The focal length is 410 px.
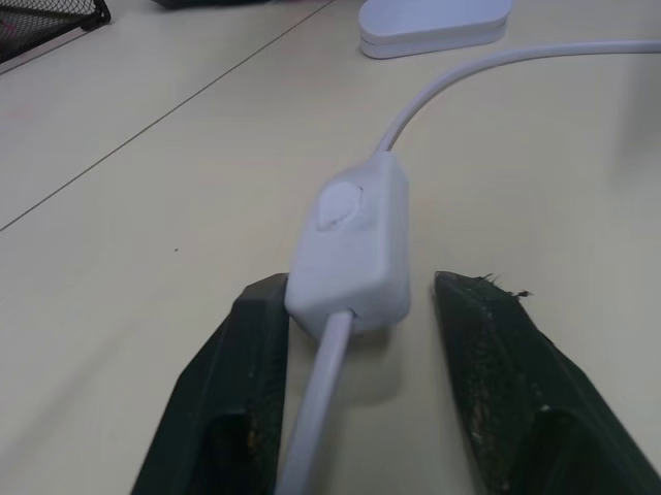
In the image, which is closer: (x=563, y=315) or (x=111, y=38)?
(x=563, y=315)

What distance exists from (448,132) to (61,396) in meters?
0.142

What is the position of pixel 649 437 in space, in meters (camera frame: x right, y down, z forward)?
(0.059, 0.035, 0.075)

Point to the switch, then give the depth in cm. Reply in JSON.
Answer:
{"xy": [350, 249], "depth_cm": 8.8}

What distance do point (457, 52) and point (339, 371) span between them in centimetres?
16.8

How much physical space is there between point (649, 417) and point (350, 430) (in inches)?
2.27

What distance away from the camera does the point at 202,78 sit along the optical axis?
0.212 metres

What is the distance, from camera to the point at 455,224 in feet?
0.379

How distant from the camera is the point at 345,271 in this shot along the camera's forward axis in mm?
84

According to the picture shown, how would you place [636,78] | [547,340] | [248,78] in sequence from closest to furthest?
[547,340] → [636,78] → [248,78]

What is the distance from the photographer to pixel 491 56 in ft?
0.589

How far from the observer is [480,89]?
16.4 cm

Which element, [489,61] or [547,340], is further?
[489,61]

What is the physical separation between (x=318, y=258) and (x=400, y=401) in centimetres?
3.5

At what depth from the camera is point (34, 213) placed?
0.510ft

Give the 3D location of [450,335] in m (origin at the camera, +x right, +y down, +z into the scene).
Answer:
(0.027, 0.020, 0.092)

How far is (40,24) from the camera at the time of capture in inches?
12.11

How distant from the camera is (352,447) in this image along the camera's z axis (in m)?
0.082
